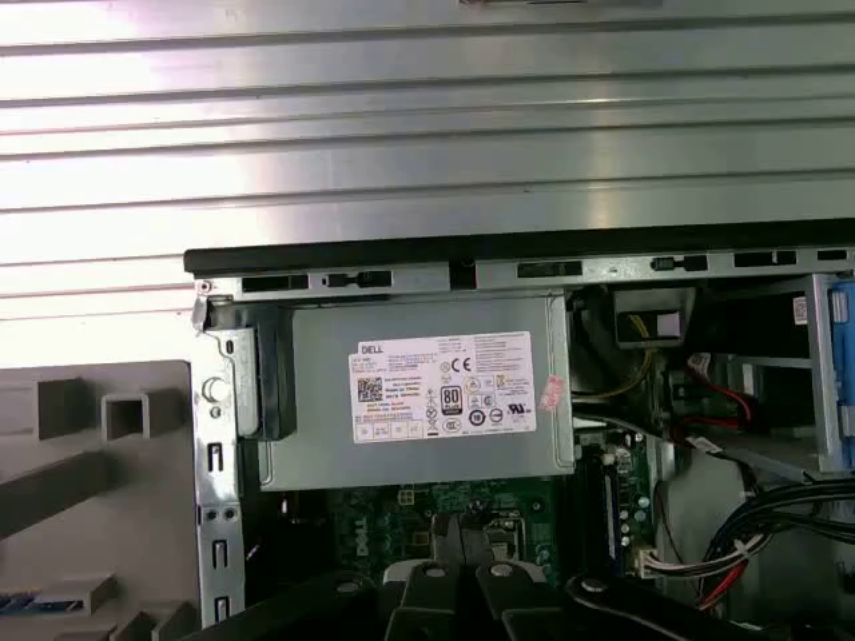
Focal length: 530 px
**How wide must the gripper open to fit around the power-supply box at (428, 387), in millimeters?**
roughly 78 mm

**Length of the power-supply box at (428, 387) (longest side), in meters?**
roughly 0.115 m

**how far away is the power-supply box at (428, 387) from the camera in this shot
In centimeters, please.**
roughly 22.4 cm

